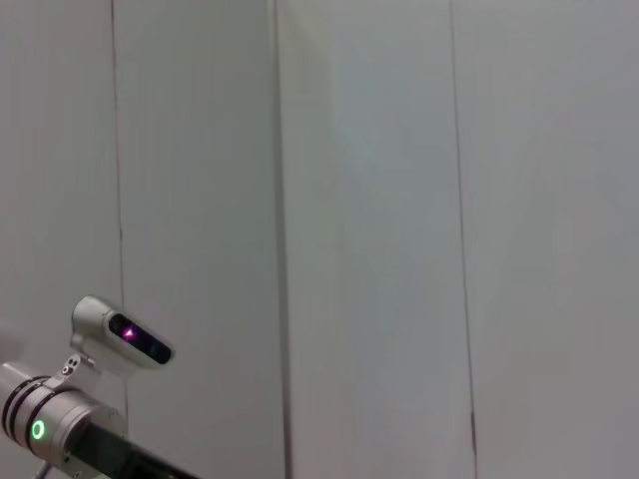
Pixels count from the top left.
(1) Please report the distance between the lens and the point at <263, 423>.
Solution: From where the picture was taken, the point at <263, 423> is about 143.8 cm away.
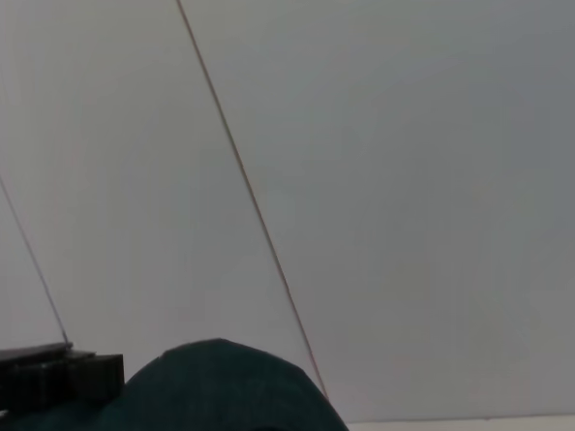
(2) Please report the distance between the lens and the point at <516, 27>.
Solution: From where the picture was taken, the point at <516, 27> is about 39.3 cm away.
